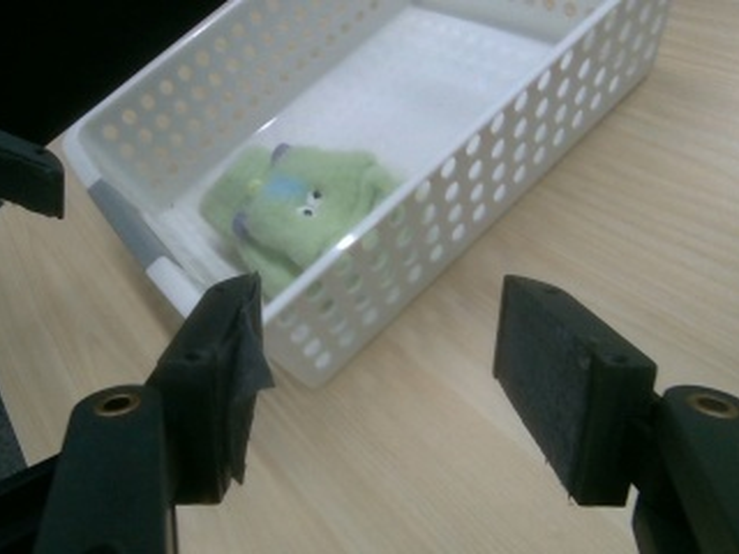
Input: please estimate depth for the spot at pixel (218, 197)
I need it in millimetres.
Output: 287 millimetres
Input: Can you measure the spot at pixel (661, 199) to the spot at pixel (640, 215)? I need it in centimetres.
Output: 1.4 centimetres
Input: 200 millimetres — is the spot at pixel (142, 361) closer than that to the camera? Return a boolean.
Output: false
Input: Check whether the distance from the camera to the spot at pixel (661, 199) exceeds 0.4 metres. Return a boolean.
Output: false
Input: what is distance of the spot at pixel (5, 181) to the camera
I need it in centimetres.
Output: 16.6 centimetres
